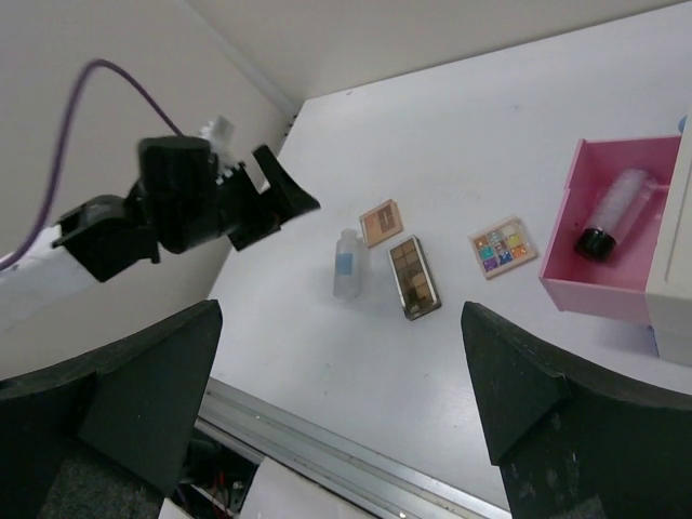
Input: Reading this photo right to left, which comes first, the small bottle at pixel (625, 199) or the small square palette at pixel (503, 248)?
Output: the small bottle
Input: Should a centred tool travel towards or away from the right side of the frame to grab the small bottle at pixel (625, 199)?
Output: towards
